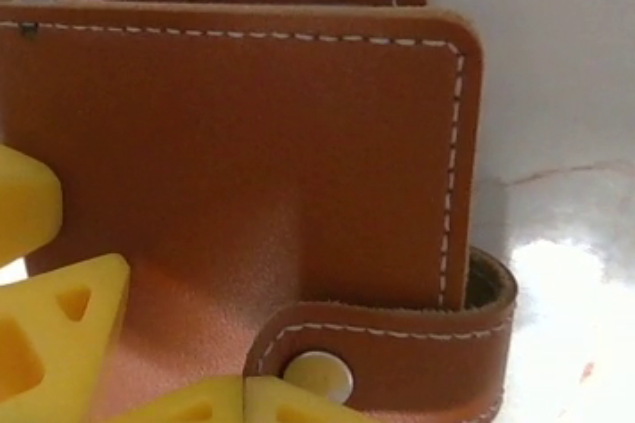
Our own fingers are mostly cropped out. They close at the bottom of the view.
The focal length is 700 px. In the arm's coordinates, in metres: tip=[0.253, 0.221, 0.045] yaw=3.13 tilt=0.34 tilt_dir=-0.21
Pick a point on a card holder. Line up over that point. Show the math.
Card holder: pixel (259, 136)
Where the gripper would land: (275, 351)
Error right in the picture ≈ -0.003 m
Error up in the picture ≈ 0.034 m
Picture right, in the arm's axes = (cos(yaw), sin(yaw)) = (cos(3.13), sin(3.13)) = (-1.000, 0.012)
Picture up, in the arm's axes = (-sin(yaw), cos(yaw)) = (-0.012, -1.000)
Move = error right × picture right + error up × picture up = -0.003 × (-1.000, 0.012) + 0.034 × (-0.012, -1.000) = (0.003, -0.034) m
New position = tip + move = (0.253, 0.221) + (0.003, -0.034) = (0.256, 0.187) m
Length of the move = √(0.003² + (-0.034)²) = 0.034 m
Lined up already (within 0.02 m)? 0.034 ≥ 0.02, so no
